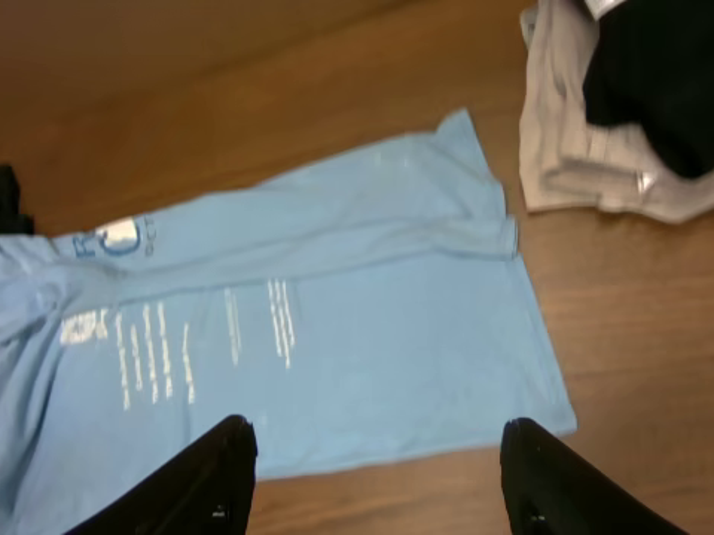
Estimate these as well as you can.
1. What is the projected distance from the fingertips to the black garment at 699,60 along the approach direction? Answer in a sentence.
For the fingertips to be even with the black garment at 699,60, the arm must advance 0.282m.
2. For alignment with the black garment at 699,60, would you move the gripper left or right? Answer in a sentence.
With respect to the fingers, the black garment at 699,60 is located on the right.
